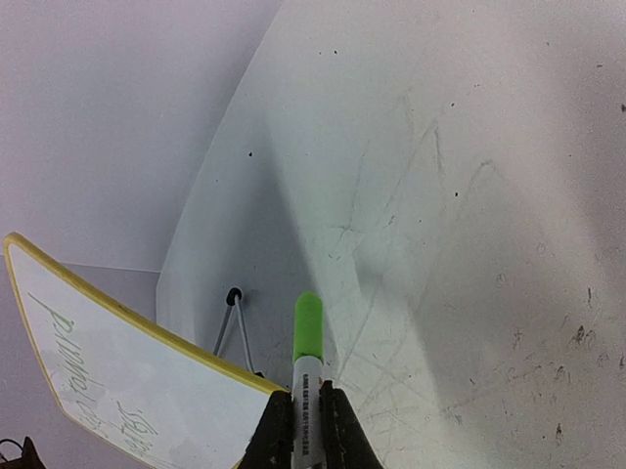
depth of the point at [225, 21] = 15 inches
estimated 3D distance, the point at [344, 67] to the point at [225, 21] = 11 inches
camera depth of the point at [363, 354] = 7 inches
